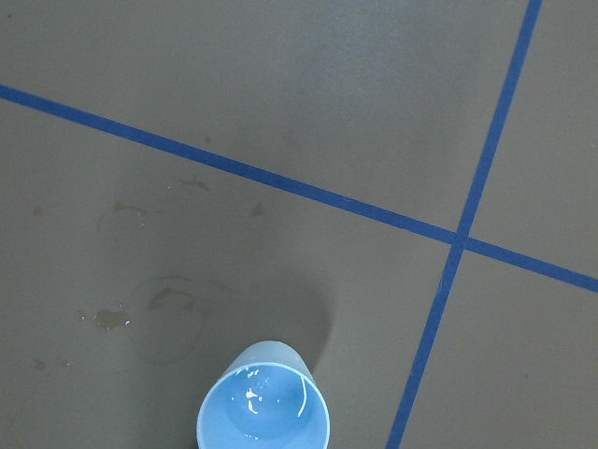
Compute the depth of the spot at pixel x=372, y=174 in camera coordinates. Use centimetres. Tell me briefly.

Roughly 32.2 cm.

What depth does the camera see the spot at pixel x=203, y=94 at? Use centimetres. Answer in a sentence.

That's 31.9 cm.

For this image, determine the depth of the spot at pixel x=355, y=191. Use centimetres. Tell me briefly.

Somewhere near 32.2 cm.

How far apart are the spot at pixel x=372, y=174 and the spot at pixel x=116, y=295 in real space, point to point? Use centimetres. Answer in a sentence.

It comes to 20.9 cm.

how far is it the spot at pixel x=355, y=191 to the spot at pixel x=27, y=253
Use centimetres. Answer in a sentence.

My estimate is 24.5 cm.

